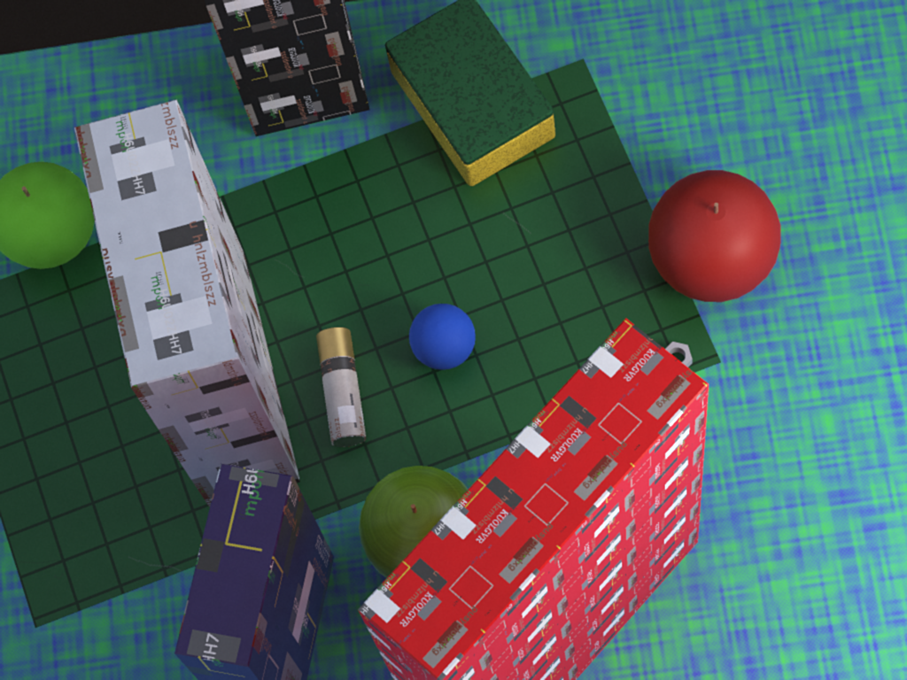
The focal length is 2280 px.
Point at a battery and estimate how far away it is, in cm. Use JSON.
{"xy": [341, 387], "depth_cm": 136.3}
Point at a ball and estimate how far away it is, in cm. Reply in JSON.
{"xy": [442, 336], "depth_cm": 135.0}
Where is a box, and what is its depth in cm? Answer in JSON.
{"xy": [182, 297], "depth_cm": 117.6}
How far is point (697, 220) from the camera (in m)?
1.327
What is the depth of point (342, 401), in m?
1.360
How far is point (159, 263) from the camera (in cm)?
118.4
